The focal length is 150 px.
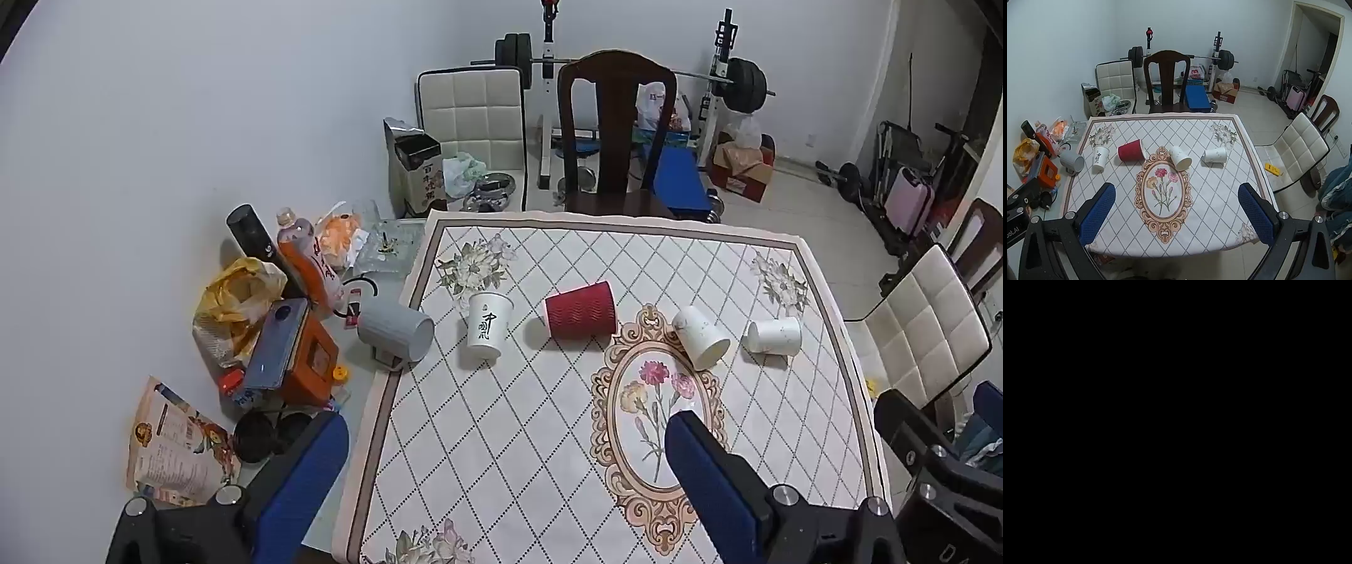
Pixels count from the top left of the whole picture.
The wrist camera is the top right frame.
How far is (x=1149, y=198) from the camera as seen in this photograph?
49.5cm

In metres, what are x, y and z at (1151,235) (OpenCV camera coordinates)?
(-0.091, 0.317, 0.406)

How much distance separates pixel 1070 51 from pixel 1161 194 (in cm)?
115.8

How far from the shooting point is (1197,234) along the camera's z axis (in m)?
0.418

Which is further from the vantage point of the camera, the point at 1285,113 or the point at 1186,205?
the point at 1285,113

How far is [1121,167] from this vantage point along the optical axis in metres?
0.574

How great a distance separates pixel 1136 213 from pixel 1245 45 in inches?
105.51

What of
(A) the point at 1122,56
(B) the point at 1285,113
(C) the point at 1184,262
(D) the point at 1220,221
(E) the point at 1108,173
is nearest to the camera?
(D) the point at 1220,221

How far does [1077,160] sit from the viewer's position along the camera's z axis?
50.5 centimetres

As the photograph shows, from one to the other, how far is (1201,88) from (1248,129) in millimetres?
860

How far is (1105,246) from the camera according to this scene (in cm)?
35.2

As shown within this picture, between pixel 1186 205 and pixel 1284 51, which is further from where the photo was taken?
pixel 1284 51

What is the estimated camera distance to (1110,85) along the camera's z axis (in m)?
1.312

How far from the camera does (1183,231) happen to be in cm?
42.3

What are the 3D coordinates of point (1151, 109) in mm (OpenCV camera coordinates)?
(-269, -298, 1389)

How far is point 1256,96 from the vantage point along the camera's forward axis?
8.342ft

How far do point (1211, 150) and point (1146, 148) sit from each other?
281mm
